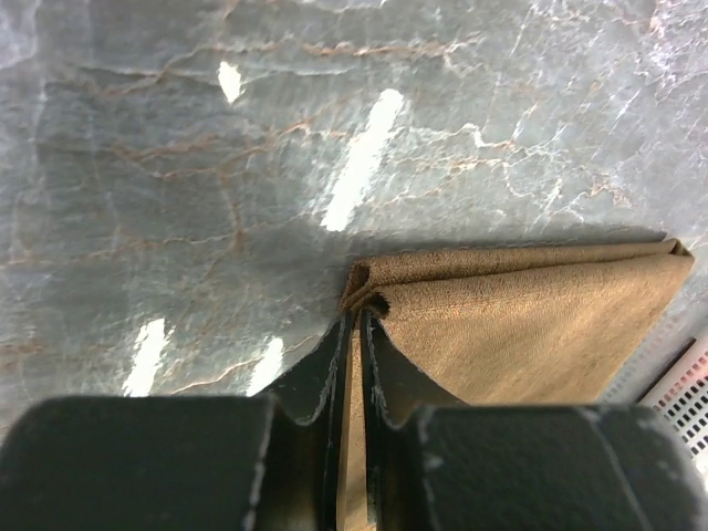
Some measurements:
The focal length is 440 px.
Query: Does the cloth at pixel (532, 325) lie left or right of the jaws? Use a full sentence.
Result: The cloth at pixel (532, 325) lies to the gripper's right.
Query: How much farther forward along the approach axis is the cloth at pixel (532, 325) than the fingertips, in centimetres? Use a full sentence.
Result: The approach-axis offset between the TCP and the cloth at pixel (532, 325) is 2.8 cm.
